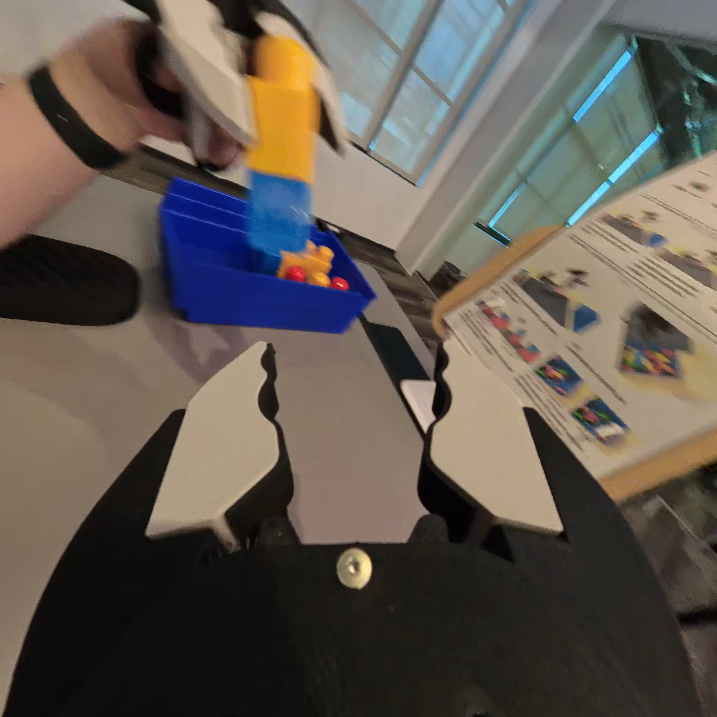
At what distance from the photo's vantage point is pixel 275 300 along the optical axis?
0.425 metres

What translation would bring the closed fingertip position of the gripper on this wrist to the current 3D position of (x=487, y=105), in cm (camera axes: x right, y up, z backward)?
(122.9, 239.4, -270.8)

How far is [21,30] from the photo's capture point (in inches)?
64.23

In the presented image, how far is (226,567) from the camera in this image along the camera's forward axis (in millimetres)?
50

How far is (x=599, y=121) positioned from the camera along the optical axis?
11.561ft

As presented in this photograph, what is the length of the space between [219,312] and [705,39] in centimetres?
345.4

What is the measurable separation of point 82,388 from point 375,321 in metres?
0.509

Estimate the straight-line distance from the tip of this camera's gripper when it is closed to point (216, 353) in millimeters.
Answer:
307

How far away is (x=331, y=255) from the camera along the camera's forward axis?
21.72 inches

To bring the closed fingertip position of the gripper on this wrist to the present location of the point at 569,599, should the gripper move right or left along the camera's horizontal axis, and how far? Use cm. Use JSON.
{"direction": "right", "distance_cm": 3.6}

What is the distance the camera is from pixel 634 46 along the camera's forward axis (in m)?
3.008

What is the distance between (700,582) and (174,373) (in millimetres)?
3616

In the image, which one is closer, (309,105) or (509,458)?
(509,458)

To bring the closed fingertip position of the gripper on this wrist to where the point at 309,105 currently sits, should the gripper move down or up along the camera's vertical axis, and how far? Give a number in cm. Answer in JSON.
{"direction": "up", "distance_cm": 11.6}

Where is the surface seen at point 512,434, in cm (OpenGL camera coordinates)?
(4.1, -2.0, -8.1)

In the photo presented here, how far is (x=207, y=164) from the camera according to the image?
0.246 meters

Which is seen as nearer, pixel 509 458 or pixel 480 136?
pixel 509 458

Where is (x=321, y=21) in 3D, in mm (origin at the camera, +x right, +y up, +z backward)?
(-256, 2341, -2092)

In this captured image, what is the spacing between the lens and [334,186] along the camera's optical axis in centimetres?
288.4

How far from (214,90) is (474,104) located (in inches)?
144.03

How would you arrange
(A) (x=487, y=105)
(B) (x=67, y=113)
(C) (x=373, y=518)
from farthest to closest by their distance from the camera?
(A) (x=487, y=105) > (C) (x=373, y=518) > (B) (x=67, y=113)

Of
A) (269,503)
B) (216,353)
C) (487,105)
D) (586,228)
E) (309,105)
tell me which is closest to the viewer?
(269,503)

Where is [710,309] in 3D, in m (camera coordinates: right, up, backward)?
(0.379, 0.053, -0.324)

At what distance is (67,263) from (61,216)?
0.127 meters

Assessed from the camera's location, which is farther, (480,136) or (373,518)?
(480,136)

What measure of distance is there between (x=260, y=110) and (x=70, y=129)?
0.193 m

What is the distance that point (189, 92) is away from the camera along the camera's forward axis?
0.464 ft
